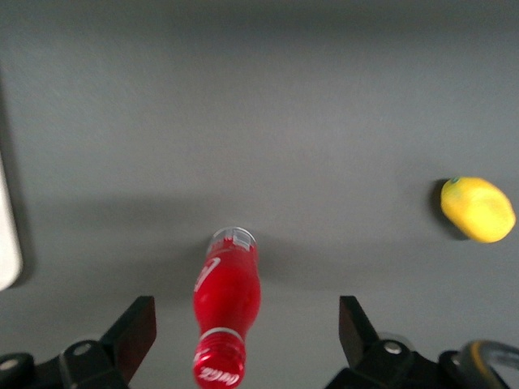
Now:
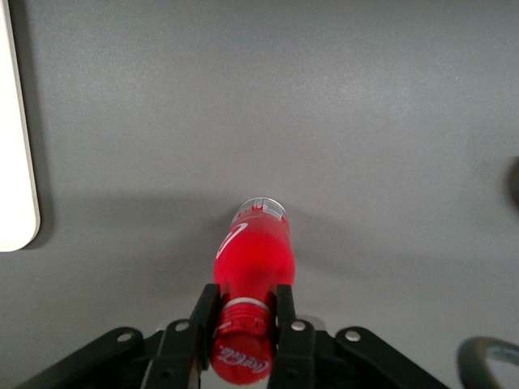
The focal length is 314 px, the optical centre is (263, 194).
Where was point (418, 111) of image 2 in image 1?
[351, 147]
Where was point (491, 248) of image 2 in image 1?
[421, 256]
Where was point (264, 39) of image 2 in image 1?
[216, 93]
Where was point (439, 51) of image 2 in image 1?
[365, 97]
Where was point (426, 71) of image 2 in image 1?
[356, 114]
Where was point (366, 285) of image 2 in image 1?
[320, 295]
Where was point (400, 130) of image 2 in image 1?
[338, 164]
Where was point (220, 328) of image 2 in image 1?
moved
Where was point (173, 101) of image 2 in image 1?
[140, 150]
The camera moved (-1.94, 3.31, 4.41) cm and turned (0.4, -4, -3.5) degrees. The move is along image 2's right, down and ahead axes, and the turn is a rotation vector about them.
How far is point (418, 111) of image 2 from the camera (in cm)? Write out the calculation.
In image 1: (351, 147)
Lens distortion: small
With the camera's turn undone = (351, 147) rotated by (-0.4, 4, 3.5) degrees = (378, 154)
Disparity in y = 154 − 111 = 43 px
Pixels from centre = 154 − 194 = -40 px
Depth = (focal length × move down − pixels from centre × move ahead) ÷ disparity = (314 × 3.31 − (-40) × 4.41) ÷ 43 = (1039.34 − (-176.4)) ÷ 43 = 1215.74 ÷ 43 = 28.3 cm
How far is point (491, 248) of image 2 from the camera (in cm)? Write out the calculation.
In image 1: (421, 256)
Lens distortion: small
With the camera's turn undone = (421, 256) rotated by (-0.4, 4, 3.5) degrees = (445, 271)
Disparity in x = 445 − 491 = -46 px
Pixels from centre = 445 − 263 = 182 px
Depth = (focal length × move right − pixels from centre × move ahead) ÷ disparity = (314 × (-1.94) − 182 × 4.41) ÷ (-46) = (-609.16 − 802.62) ÷ (-46) = -1411.78 ÷ (-46) = 30.7 cm
